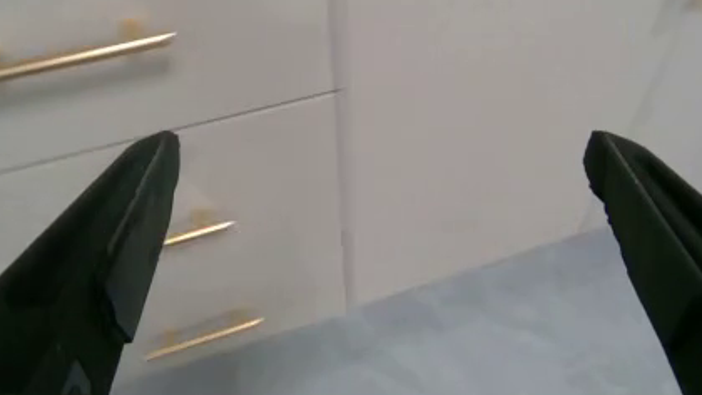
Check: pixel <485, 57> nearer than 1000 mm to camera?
yes
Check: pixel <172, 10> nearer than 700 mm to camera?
yes
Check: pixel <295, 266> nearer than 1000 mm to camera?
yes
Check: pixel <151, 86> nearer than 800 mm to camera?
yes
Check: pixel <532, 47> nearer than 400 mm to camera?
no
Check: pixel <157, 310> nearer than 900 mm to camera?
yes
